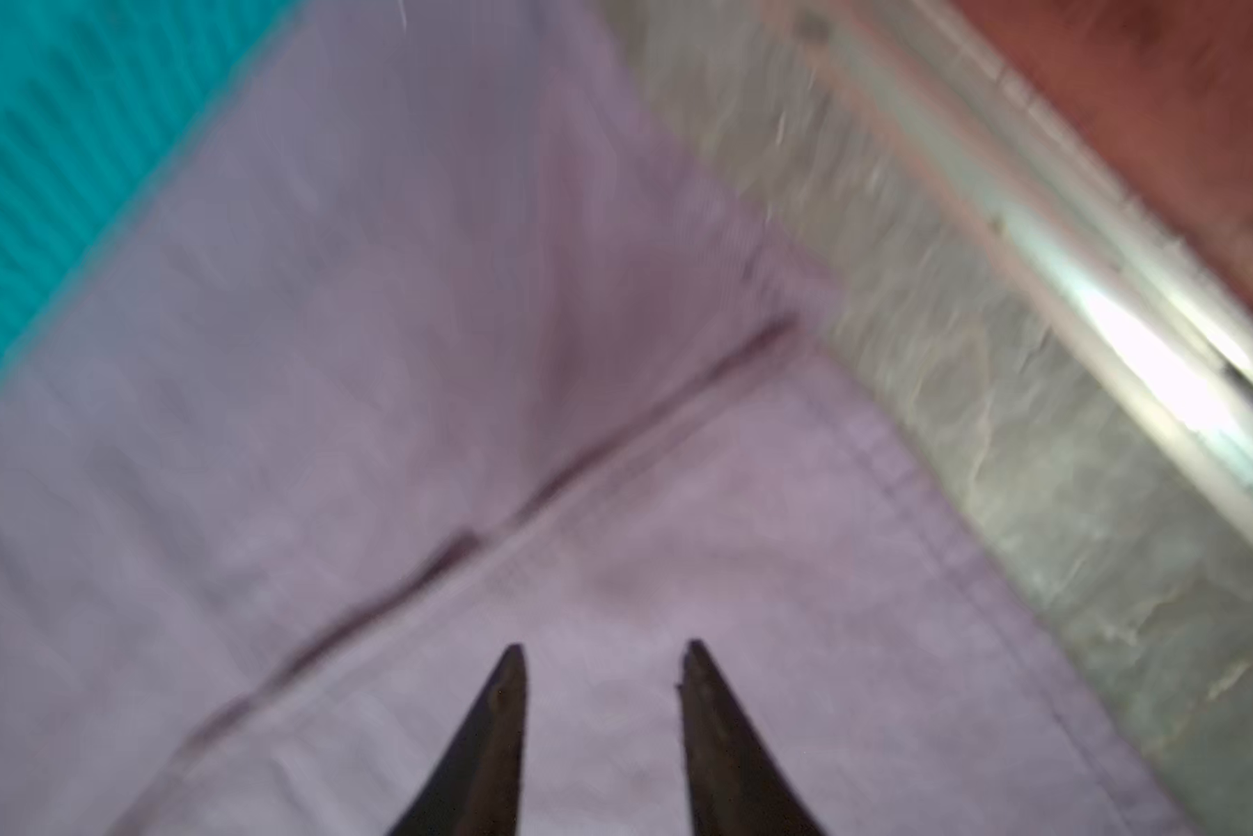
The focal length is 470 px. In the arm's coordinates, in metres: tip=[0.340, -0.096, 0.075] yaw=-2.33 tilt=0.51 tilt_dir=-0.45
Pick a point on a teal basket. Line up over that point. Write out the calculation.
Teal basket: pixel (74, 85)
Going straight down, the gripper lands at: (632, 573)
Gap right in the image ≈ -0.156 m
Gap up in the image ≈ 0.136 m
Image right, in the arm's axes = (cos(yaw), sin(yaw)) = (cos(-2.33), sin(-2.33)) = (-0.688, -0.725)
Image up, in the arm's axes = (-sin(yaw), cos(yaw)) = (0.725, -0.688)
Move = gap right × image right + gap up × image up = -0.156 × (-0.688, -0.725) + 0.136 × (0.725, -0.688) = (0.206, 0.020) m
Goal = tip + move = (0.340, -0.096) + (0.206, 0.020) = (0.546, -0.076) m
Length of the move = √(0.206² + 0.020²) = 0.207 m
Already lined up (within 0.02 m)? 0.207 ≥ 0.02, so no
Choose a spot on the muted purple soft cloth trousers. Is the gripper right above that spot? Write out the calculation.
Muted purple soft cloth trousers: pixel (436, 320)
Going straight down, the gripper lands at: (632, 573)
Gap right in the image ≈ -0.071 m
Gap up in the image ≈ 0.082 m
Image right, in the arm's axes = (cos(yaw), sin(yaw)) = (cos(-2.33), sin(-2.33)) = (-0.688, -0.725)
Image up, in the arm's axes = (-sin(yaw), cos(yaw)) = (0.725, -0.688)
Move = gap right × image right + gap up × image up = -0.071 × (-0.688, -0.725) + 0.082 × (0.725, -0.688) = (0.108, -0.005) m
Goal = tip + move = (0.340, -0.096) + (0.108, -0.005) = (0.448, -0.101) m
Length of the move = √(0.108² + (-0.005)²) = 0.108 m
Lined up (within 0.02 m)? 0.108 ≥ 0.02, so no
